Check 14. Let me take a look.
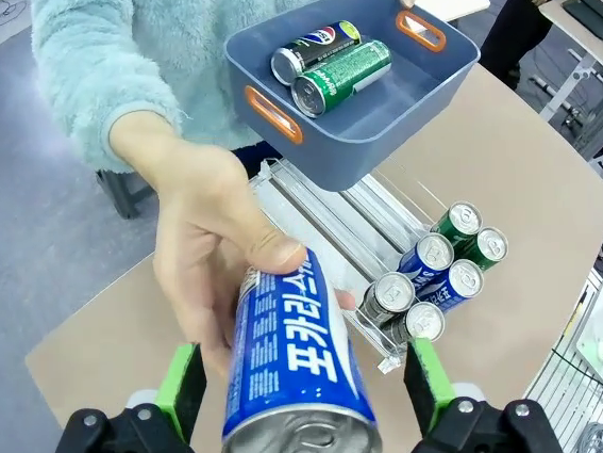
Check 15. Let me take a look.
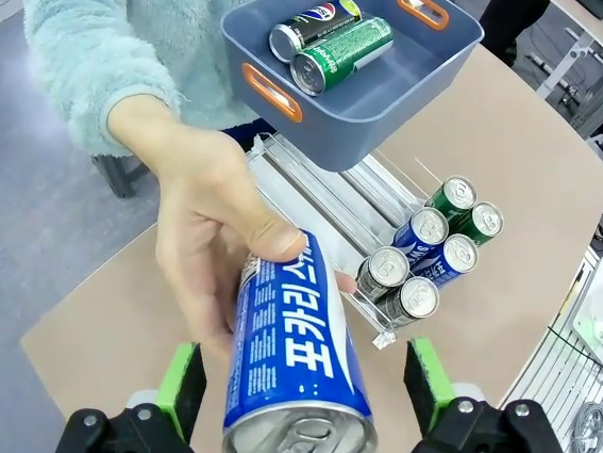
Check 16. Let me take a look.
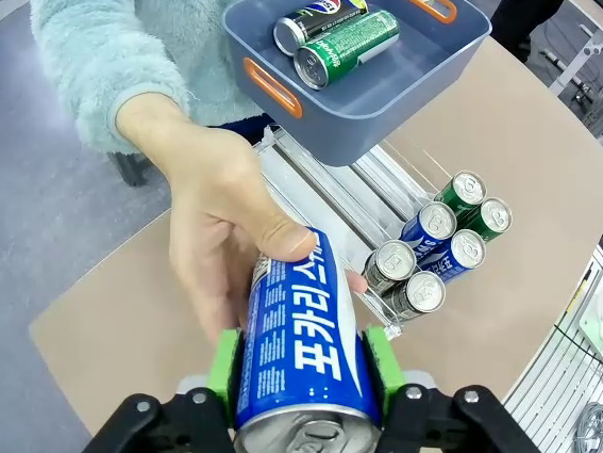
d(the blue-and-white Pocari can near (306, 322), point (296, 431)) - 3.9 cm
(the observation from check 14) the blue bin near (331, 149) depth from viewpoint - 33.7 cm
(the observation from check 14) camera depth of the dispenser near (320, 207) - 63.5 cm
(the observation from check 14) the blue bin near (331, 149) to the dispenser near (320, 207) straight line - 30.1 cm
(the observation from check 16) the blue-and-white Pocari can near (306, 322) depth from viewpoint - 12.8 cm
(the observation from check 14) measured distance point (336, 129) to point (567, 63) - 340.3 cm
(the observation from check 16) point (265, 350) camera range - 12.2 cm
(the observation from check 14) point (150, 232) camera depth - 152.9 cm
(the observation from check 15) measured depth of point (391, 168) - 65.9 cm
